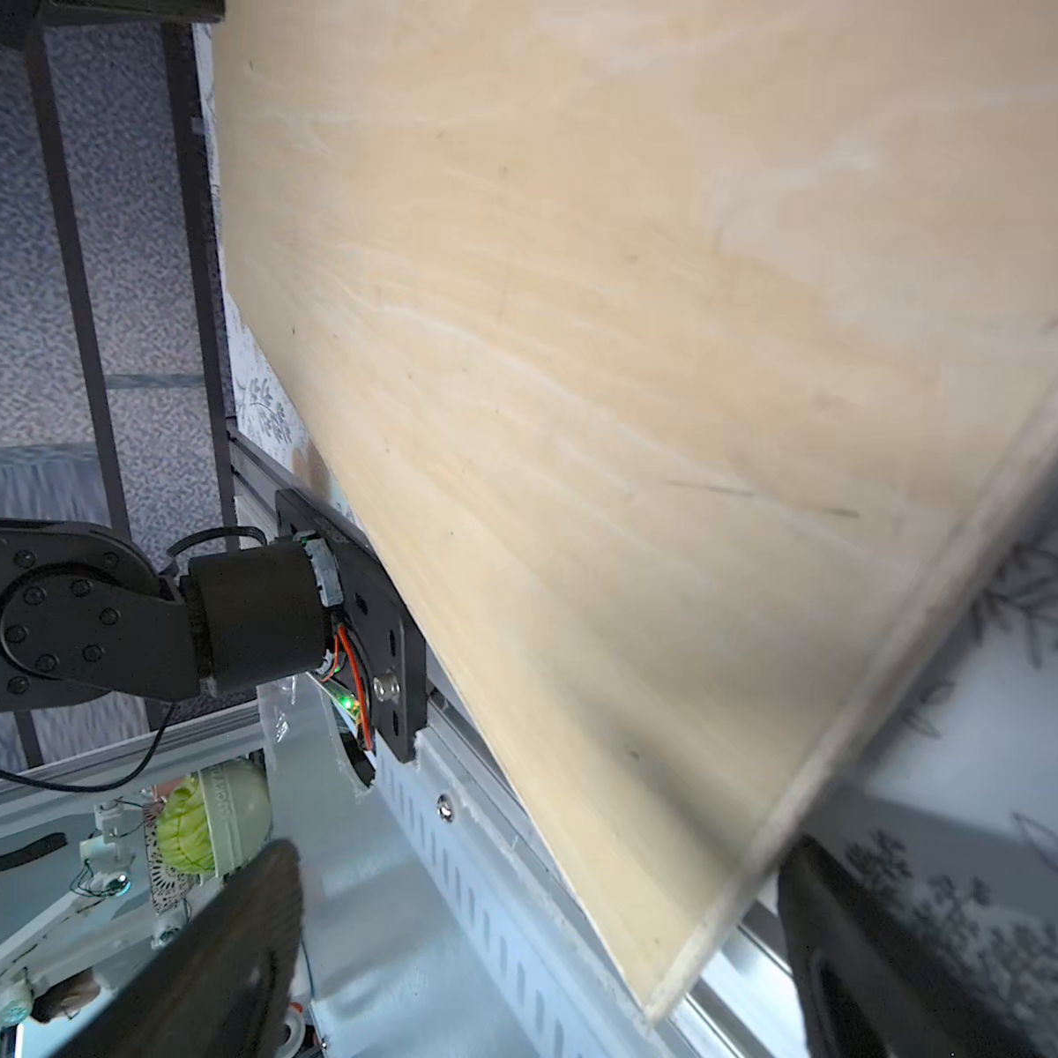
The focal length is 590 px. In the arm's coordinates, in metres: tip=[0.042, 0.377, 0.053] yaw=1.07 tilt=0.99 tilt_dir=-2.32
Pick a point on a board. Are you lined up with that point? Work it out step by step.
Board: pixel (704, 295)
Where the gripper would land, going straight down: (670, 798)
Error right in the picture ≈ 0.005 m
Error up in the picture ≈ 0.083 m
Picture right, in the arm's axes = (cos(yaw), sin(yaw)) = (cos(1.07), sin(1.07)) = (0.480, 0.877)
Picture up, in the arm's axes = (-sin(yaw), cos(yaw)) = (-0.877, 0.480)
Move = error right · picture right + error up · picture up = 0.005 · (0.480, 0.877) + 0.083 · (-0.877, 0.480) = (-0.070, 0.044) m
Goal = tip + move = (0.042, 0.377) + (-0.070, 0.044) = (-0.028, 0.421) m
Distance to move = √((-0.070)² + 0.044²) = 0.083 m
Lined up (within 0.02 m)? 0.083 ≥ 0.02, so no
